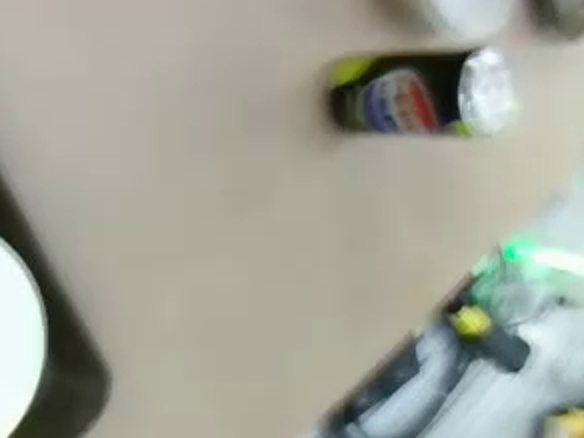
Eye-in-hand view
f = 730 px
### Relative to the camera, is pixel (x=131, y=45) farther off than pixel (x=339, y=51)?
No.

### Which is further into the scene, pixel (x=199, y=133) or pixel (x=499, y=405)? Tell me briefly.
Pixel (x=499, y=405) lies farther out.

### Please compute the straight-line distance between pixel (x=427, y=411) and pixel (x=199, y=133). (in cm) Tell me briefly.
Best guess: 54.1cm.

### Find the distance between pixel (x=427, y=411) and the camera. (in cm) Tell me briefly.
81.9cm or so.

